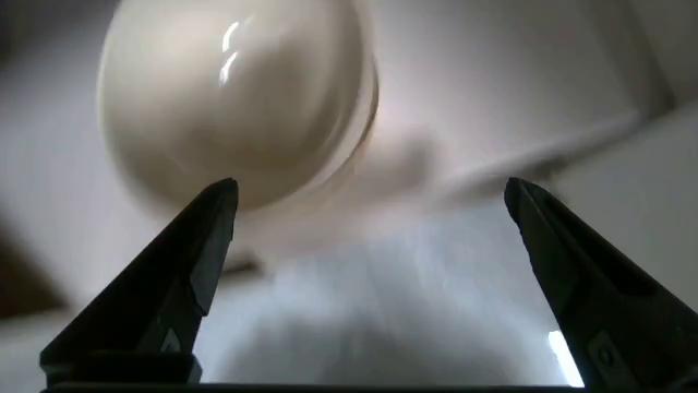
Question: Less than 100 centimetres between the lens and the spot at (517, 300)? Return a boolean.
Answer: True

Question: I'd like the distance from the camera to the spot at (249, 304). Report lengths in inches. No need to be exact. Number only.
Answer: 27

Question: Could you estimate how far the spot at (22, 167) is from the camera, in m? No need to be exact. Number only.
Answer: 0.27

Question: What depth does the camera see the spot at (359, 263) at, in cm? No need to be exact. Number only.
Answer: 64

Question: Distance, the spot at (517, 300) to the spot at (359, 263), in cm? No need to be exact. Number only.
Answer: 27

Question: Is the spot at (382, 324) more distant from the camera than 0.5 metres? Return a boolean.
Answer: True

